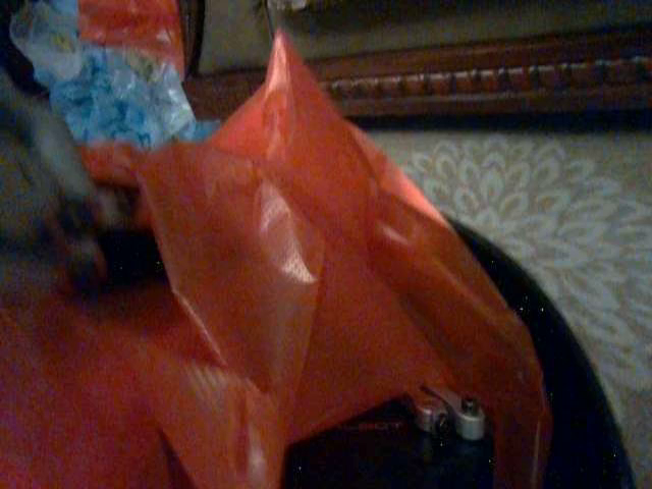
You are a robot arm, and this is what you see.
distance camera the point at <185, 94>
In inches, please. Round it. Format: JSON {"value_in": 31}
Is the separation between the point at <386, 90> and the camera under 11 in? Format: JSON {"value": false}
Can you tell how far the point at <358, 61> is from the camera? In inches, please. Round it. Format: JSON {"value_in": 23}
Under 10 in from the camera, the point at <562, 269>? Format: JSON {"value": false}
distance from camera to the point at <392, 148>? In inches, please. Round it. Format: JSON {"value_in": 28}
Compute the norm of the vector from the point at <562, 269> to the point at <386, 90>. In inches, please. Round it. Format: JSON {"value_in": 14}
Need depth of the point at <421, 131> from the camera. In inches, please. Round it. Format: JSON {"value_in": 28}
